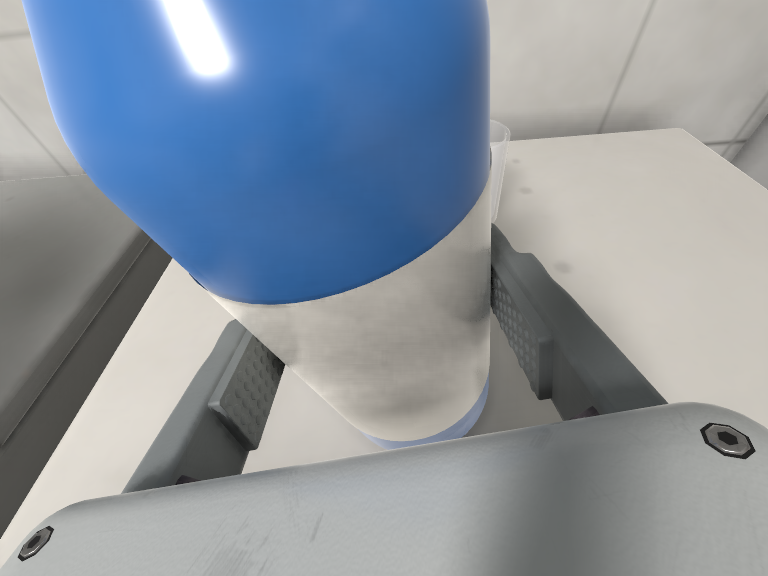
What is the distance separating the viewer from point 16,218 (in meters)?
0.397

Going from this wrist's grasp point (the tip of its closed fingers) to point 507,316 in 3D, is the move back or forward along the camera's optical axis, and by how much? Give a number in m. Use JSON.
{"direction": "back", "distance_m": 0.049}

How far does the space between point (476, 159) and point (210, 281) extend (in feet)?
0.177

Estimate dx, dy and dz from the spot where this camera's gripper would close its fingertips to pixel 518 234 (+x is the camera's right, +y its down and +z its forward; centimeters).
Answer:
(12.9, -4.0, 15.9)

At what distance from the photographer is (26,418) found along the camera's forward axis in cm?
24.7

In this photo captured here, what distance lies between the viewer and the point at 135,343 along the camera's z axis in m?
0.258

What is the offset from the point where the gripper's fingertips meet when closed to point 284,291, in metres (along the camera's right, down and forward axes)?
(-0.015, 0.011, -0.089)

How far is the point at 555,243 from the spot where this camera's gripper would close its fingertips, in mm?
218

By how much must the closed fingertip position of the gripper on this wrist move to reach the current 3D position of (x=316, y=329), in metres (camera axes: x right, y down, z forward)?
(-0.012, 0.019, -0.080)

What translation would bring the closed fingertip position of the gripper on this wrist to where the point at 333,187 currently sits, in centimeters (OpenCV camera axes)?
(-0.5, -0.3, -10.3)

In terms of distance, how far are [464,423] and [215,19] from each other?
0.149 meters

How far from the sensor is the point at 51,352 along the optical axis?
0.267 metres

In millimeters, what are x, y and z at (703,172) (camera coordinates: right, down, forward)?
(342, -124, 346)

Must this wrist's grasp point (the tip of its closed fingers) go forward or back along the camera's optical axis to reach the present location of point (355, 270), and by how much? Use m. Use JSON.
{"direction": "back", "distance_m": 0.091}

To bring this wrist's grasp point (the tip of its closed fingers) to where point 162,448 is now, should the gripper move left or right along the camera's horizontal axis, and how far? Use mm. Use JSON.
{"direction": "left", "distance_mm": 48}

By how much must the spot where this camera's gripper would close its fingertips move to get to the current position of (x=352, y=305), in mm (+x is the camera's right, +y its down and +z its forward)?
(-4, 13, -85)

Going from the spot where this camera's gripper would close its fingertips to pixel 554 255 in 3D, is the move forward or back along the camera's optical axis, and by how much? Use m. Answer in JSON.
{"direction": "forward", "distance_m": 0.138}

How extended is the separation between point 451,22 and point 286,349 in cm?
6.8

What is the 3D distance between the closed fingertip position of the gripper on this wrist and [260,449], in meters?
0.141

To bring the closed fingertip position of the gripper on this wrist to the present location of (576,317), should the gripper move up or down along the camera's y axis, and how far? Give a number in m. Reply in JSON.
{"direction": "down", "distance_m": 0.017}
